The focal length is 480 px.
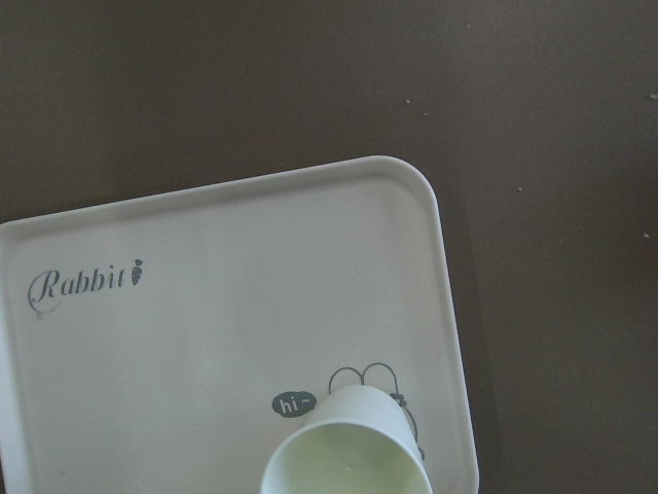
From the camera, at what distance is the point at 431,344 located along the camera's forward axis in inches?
11.11

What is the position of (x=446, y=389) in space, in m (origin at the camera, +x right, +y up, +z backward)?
(0.069, -0.085, -0.281)

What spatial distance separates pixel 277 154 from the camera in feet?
0.972

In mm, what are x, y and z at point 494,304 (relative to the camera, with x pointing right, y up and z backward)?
(96, -34, -278)

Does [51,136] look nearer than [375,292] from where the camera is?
No

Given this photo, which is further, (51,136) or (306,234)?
(51,136)

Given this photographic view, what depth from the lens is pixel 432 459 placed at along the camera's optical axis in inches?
11.15

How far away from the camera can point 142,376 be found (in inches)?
12.27

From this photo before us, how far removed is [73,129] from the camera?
317 millimetres

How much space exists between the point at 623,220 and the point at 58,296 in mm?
355

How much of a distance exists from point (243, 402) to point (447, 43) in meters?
0.252

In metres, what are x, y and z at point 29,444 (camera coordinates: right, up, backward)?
(-0.207, -0.136, -0.325)

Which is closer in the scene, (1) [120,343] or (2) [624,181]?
(2) [624,181]

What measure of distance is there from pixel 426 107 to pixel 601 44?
102mm

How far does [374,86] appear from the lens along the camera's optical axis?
11.27 inches

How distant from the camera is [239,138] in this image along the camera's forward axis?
30.0 centimetres

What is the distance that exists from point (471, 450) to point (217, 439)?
15.7 centimetres

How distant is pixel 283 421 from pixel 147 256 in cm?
13.7

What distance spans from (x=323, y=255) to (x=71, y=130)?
0.624 ft

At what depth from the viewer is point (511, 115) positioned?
27.4cm

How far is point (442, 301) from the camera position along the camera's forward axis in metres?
0.279
